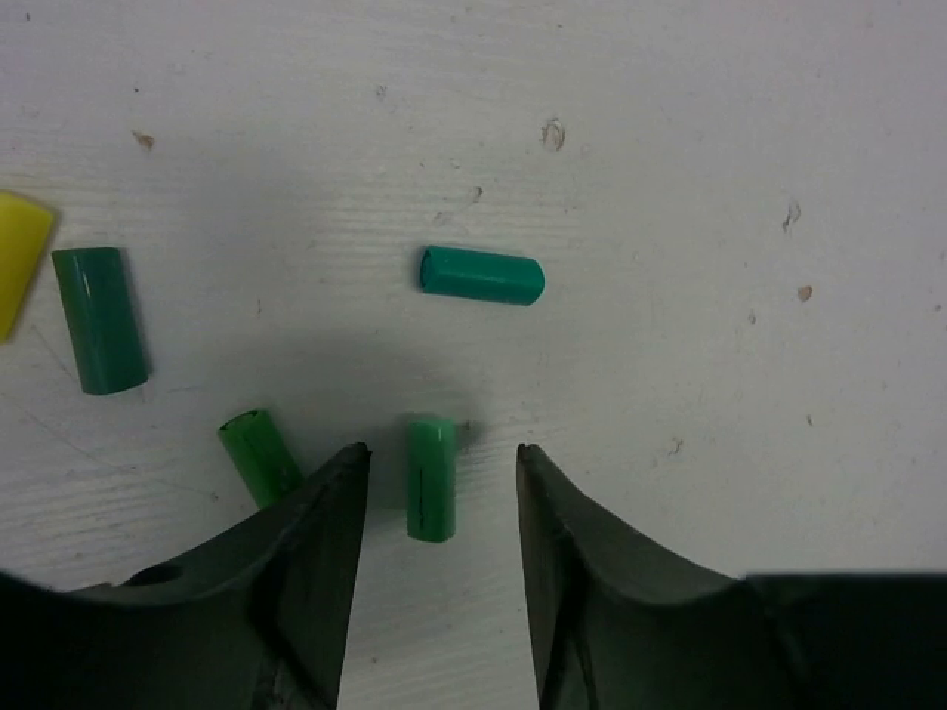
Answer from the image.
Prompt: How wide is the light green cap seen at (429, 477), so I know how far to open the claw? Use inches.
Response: Somewhere near 0.5 inches.

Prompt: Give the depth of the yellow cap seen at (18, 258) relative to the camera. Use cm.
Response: The camera is 11.5 centimeters from the yellow cap seen at (18, 258).

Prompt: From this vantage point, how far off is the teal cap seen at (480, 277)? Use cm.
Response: Its depth is about 14.5 centimeters.

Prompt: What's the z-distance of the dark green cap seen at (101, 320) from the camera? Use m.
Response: The depth is 0.119 meters.

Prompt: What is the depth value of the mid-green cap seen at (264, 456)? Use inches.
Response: Somewhere near 5.4 inches.

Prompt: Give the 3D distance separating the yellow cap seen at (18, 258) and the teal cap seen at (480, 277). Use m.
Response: Just about 0.098 meters.

